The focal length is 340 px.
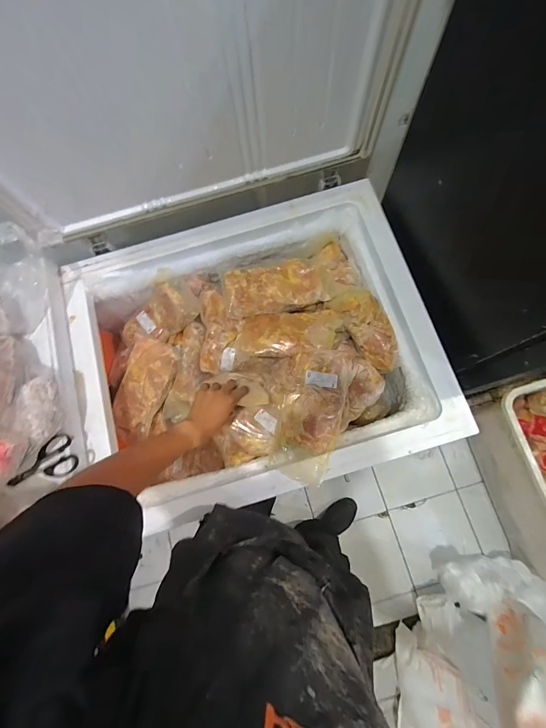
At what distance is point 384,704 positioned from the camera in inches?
45.75

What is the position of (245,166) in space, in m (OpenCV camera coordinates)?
(-0.058, -0.423, 0.720)

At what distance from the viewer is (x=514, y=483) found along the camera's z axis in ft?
3.778

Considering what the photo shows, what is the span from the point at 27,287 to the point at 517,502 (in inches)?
61.76

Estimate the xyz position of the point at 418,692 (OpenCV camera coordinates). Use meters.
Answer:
(0.464, 1.044, 1.070)

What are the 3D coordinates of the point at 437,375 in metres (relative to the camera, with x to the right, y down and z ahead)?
(0.359, 0.024, 0.735)

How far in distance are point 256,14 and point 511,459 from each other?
1347 mm

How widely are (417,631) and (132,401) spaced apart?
48.12 inches

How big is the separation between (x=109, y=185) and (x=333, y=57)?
0.487 metres

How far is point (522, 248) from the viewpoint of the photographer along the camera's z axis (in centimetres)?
56.6

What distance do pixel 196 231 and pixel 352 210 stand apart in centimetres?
39.5

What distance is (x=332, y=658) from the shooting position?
30.4 cm

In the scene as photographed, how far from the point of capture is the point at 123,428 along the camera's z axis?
89.2 centimetres

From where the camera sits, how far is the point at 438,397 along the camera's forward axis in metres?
0.727

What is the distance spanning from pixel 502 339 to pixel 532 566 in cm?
108.8

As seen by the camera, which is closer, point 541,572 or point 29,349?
point 29,349

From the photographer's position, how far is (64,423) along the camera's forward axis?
2.209 ft

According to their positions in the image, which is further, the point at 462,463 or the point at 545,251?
the point at 462,463

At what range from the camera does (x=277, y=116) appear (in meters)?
0.635

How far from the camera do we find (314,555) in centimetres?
53.4

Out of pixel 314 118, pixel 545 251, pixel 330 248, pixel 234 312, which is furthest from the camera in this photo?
pixel 330 248

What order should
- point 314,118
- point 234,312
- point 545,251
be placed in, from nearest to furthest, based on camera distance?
point 545,251 < point 314,118 < point 234,312

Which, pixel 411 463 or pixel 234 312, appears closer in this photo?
pixel 234 312
